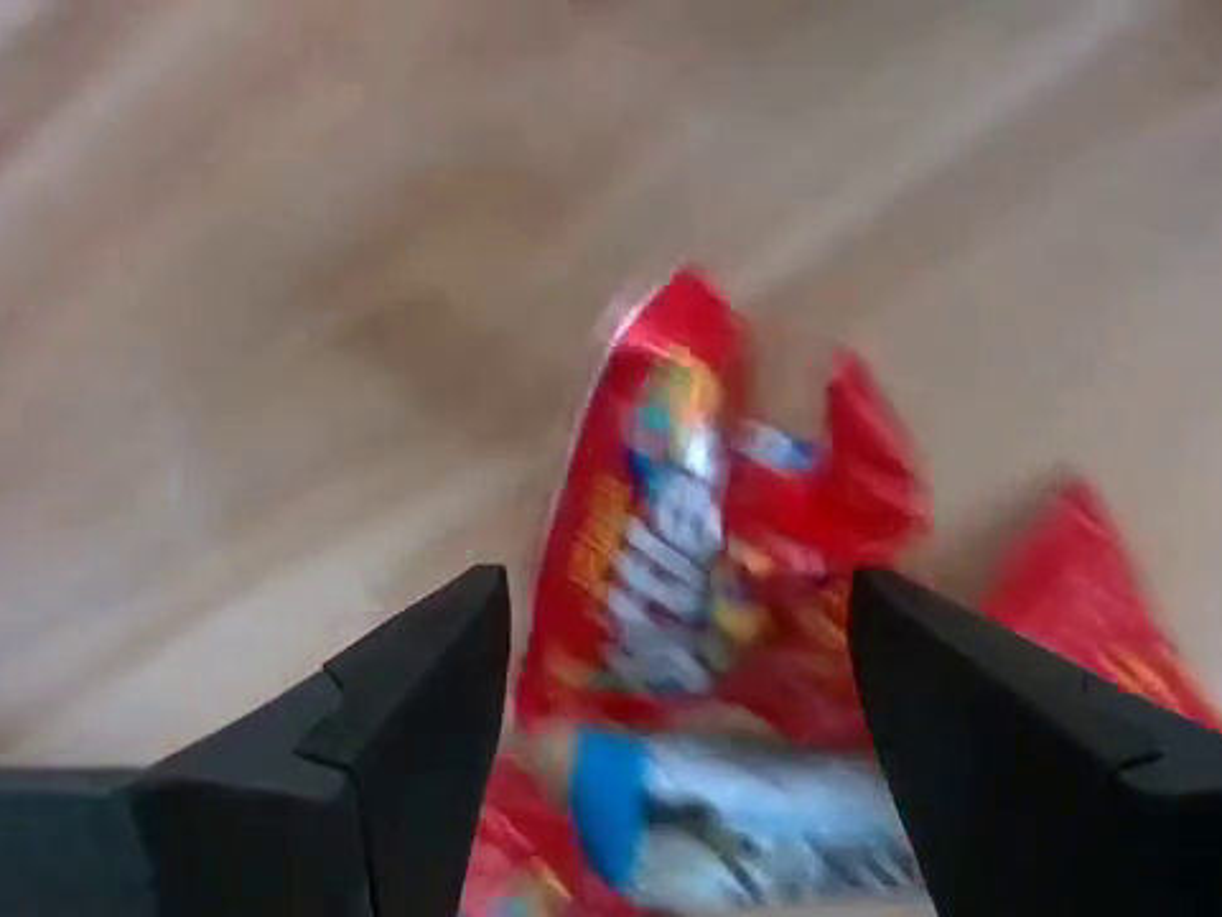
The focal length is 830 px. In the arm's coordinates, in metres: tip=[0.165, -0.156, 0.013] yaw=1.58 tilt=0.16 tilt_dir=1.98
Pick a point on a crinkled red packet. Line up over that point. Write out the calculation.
Crinkled red packet: pixel (1062, 597)
Where the gripper would land: (675, 580)
Error right in the picture ≈ 0.067 m
Error up in the picture ≈ -0.011 m
Picture right, in the arm's axes = (cos(yaw), sin(yaw)) = (cos(1.58), sin(1.58)) = (-0.009, 1.000)
Picture up, in the arm's axes = (-sin(yaw), cos(yaw)) = (-1.000, -0.009)
Move = error right * picture right + error up * picture up = 0.067 * (-0.009, 1.000) + (-0.011) * (-1.000, -0.009) = (0.010, 0.067) m
New position = tip + move = (0.165, -0.156) + (0.010, 0.067) = (0.175, -0.089) m
Length of the move = sqrt(0.010^2 + 0.067^2) = 0.068 m
Already lined up (within 0.02 m)? 0.068 >= 0.02, so no
